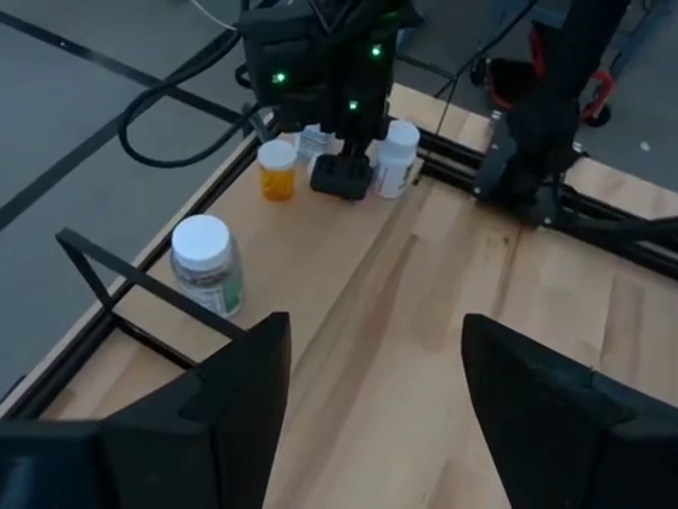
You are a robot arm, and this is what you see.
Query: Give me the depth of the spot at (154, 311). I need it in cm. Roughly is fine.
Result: 48 cm
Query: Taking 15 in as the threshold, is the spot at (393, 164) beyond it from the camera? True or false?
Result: true
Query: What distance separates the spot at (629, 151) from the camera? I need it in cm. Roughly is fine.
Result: 207 cm
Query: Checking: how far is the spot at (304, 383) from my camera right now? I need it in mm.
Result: 499 mm
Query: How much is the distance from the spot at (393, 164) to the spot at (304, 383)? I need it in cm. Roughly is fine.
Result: 28 cm
